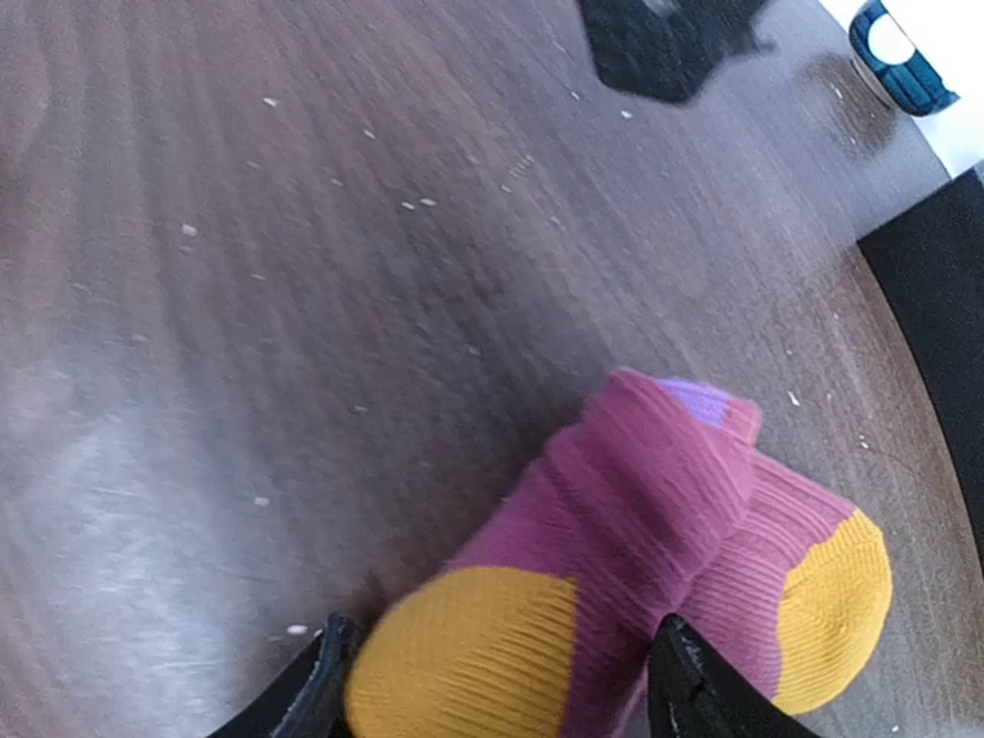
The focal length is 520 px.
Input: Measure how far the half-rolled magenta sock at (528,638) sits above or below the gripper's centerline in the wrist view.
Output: 1.2 centimetres up
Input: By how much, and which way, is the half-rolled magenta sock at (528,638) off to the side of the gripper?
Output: 0.3 centimetres right
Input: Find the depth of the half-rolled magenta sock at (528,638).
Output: 8.0 centimetres
